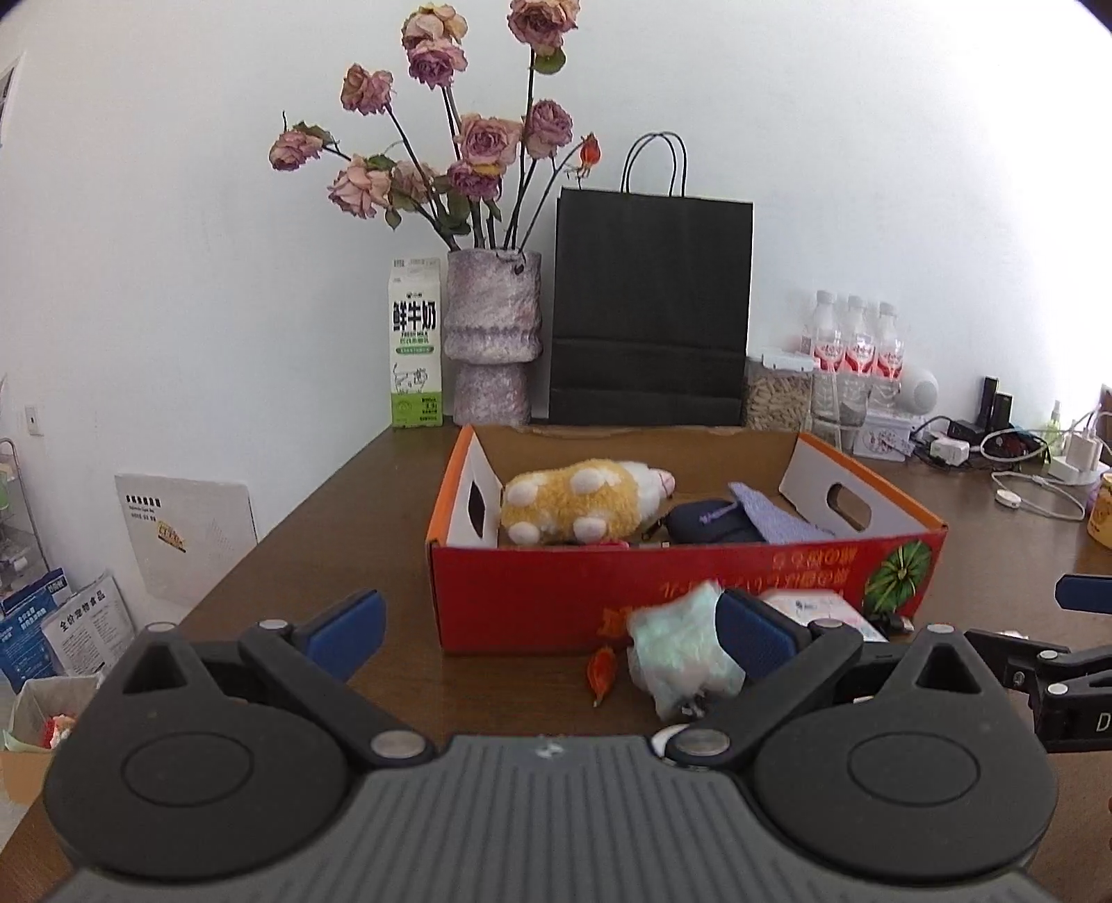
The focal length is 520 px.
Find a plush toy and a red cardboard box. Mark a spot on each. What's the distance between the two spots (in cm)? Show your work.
Plush toy: pixel (596, 499), depth ≈ 33.9 cm
Red cardboard box: pixel (500, 597), depth ≈ 25.5 cm
Offset in the image plane ≈ 7.0 cm
Depth offset = 33.9 - 25.5 = 8.4 cm
Straight-line distance = √(offset in the image plane² + depth offset²) = √(7.0² + 8.4²) = 10.9 cm
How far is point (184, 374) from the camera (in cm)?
79.4
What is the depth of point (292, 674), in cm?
7.3
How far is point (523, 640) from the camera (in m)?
0.267
